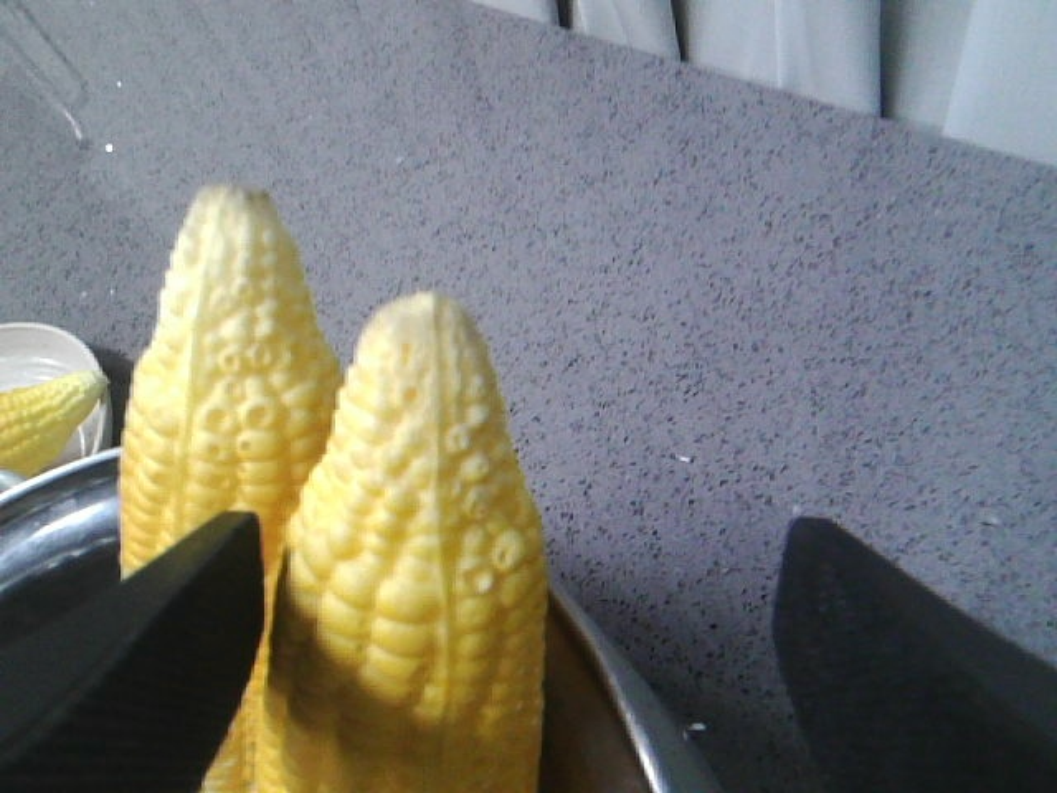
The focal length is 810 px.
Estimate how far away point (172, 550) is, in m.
0.100
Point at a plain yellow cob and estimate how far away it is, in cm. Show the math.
Pixel: (405, 686)
Endpoints: (287, 541), (542, 550)
Size in the image = sqrt((542 - 287)^2 + (550 - 541)^2) = 255 px
Real size: about 3.5 cm
Distance from the camera = focal length * real size / size in the image = 810 * 3.5 / 255 = 11.1 cm
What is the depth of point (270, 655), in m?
0.119
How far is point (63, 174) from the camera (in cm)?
56.8
